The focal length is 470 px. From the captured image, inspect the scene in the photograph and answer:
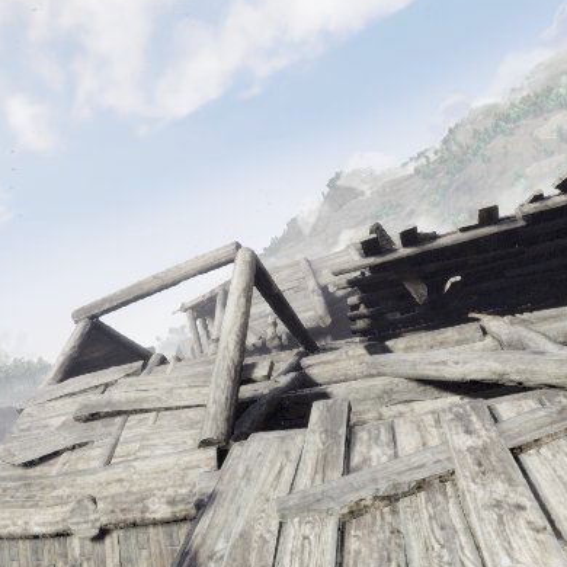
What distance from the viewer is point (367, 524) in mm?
4123

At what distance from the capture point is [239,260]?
32.7ft

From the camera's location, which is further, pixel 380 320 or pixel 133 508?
pixel 380 320

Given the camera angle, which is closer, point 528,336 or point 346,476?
point 346,476

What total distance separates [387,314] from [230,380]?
711 cm

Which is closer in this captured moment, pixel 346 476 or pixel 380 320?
pixel 346 476

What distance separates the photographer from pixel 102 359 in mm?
11750

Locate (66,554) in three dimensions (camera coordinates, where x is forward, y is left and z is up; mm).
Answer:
(6676, 3263, -4065)

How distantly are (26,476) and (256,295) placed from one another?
16029mm

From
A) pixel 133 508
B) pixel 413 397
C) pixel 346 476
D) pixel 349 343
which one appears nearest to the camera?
pixel 346 476

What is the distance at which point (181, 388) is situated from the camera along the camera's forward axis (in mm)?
7652

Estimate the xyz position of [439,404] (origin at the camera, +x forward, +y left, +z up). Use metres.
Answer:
(7.86, -2.42, -1.93)

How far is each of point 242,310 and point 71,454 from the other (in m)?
3.74

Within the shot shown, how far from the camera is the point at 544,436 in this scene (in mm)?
4619

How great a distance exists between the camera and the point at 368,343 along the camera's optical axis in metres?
12.4

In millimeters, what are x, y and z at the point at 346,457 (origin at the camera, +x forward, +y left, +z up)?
(5195, -642, -1872)

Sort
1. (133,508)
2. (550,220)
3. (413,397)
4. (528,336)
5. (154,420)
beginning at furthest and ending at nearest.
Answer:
1. (550,220)
2. (528,336)
3. (413,397)
4. (154,420)
5. (133,508)

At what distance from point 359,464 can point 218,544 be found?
63.9 inches

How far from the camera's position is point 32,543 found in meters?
6.81

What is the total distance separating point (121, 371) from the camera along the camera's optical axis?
8582 mm

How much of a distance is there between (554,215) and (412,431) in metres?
7.23

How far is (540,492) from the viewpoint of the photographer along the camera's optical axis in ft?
13.2

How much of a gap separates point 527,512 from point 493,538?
15.2 inches
